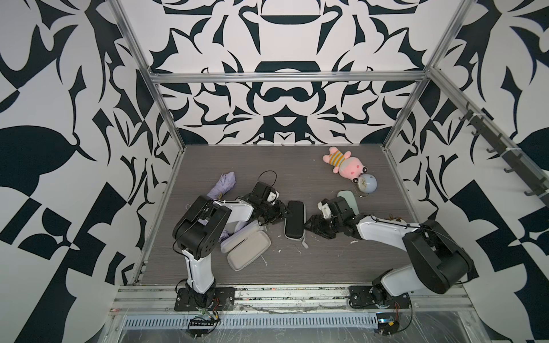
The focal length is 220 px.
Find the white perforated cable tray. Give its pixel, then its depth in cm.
(299, 321), 71.4 cm
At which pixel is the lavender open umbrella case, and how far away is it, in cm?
(253, 246), 85.8 cm
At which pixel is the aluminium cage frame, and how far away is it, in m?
(429, 73), 0.906 m
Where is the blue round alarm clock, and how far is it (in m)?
(367, 183), 0.974 m
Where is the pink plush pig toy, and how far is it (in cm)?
(351, 168), 104.8 cm
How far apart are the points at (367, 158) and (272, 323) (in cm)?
91.7
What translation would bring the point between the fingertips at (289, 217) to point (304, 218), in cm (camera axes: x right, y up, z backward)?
6.1, -0.4, 0.8
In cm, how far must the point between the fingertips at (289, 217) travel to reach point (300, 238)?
10.3
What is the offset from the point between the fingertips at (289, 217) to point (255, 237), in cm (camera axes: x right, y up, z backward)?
-14.1, -7.2, 4.5
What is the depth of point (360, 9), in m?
0.767
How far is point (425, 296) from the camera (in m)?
0.772
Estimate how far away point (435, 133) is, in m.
0.907
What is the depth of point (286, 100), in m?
1.057
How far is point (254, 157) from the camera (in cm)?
124.4
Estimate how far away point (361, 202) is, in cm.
101.2
